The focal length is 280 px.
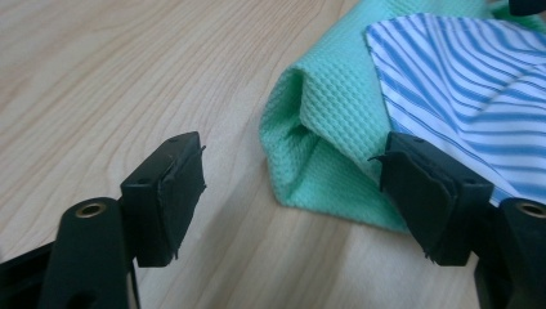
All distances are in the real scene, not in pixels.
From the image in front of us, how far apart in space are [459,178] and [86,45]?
0.619 ft

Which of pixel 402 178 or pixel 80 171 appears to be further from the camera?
pixel 80 171

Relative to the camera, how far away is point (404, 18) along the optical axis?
4.61 inches

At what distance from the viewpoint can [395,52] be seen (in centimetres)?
11.0

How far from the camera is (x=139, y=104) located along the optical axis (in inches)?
5.59

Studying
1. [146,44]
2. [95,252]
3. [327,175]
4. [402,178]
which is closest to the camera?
[95,252]

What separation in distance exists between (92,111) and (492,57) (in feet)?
0.676

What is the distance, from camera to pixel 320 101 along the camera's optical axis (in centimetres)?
9.3

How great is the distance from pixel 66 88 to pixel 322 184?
0.457 feet

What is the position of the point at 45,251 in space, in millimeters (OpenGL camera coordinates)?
(-51, -22, -63)

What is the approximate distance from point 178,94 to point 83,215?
0.303 ft

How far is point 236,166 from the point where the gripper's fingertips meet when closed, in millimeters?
32

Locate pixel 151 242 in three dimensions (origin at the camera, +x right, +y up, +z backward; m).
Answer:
(-0.031, -0.023, -0.072)

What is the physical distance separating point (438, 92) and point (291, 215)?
0.082 metres

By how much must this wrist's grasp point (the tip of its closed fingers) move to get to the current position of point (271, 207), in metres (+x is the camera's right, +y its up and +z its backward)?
(-0.011, -0.021, -0.010)

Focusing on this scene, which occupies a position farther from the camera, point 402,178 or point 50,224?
point 50,224

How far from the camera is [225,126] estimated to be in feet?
0.455

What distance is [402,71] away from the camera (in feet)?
0.358

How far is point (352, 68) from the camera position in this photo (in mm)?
96

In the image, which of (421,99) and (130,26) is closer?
(421,99)

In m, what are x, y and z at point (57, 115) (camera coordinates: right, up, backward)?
(-0.106, 0.019, -0.136)

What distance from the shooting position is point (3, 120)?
0.438 ft

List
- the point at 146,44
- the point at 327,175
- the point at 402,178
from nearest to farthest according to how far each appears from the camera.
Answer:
the point at 402,178, the point at 327,175, the point at 146,44

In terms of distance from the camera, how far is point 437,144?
4.06 inches

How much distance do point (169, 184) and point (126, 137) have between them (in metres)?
0.077

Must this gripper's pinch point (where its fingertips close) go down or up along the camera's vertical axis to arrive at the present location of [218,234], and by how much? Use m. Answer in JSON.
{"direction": "down", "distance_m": 0.031}

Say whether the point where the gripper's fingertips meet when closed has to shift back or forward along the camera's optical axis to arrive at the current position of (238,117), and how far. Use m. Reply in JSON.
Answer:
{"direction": "forward", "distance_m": 0.030}
